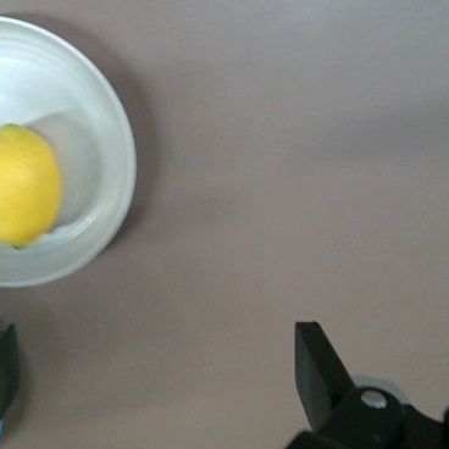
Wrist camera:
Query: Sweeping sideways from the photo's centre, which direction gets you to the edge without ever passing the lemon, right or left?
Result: right
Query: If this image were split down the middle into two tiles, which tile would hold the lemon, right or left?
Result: left
